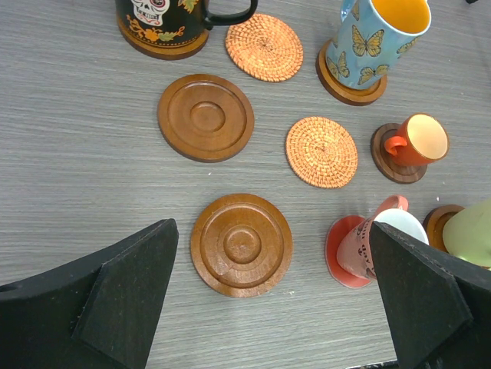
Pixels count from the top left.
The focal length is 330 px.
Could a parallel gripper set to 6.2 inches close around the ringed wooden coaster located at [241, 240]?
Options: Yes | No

Yes

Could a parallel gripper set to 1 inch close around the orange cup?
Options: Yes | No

No

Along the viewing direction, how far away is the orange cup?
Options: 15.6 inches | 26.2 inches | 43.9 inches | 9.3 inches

15.6 inches

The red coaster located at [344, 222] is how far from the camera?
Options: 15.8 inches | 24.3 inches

15.8 inches

